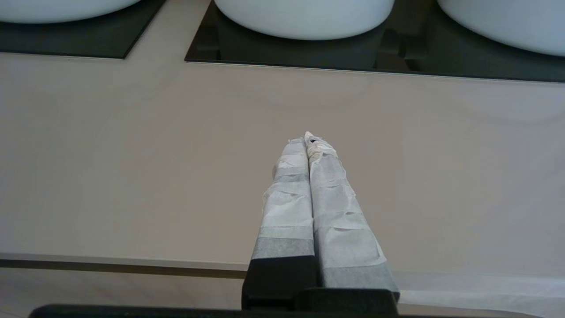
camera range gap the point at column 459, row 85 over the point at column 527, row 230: 120 mm
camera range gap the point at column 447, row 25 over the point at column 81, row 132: 148 mm
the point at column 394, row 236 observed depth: 243 mm
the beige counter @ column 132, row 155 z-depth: 291 mm
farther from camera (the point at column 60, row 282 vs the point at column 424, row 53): the point at column 424, row 53
